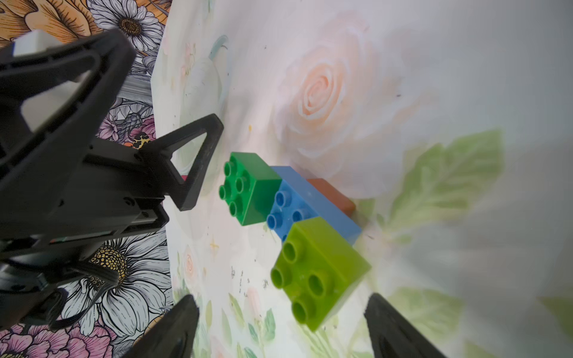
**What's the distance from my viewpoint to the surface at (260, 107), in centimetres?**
19.5cm

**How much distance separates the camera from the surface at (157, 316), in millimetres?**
531mm

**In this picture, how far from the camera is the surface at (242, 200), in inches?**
4.7in

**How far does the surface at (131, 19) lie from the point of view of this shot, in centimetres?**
41.1cm

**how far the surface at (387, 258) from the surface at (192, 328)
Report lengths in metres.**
0.106m

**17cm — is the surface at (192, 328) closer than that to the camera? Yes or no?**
yes

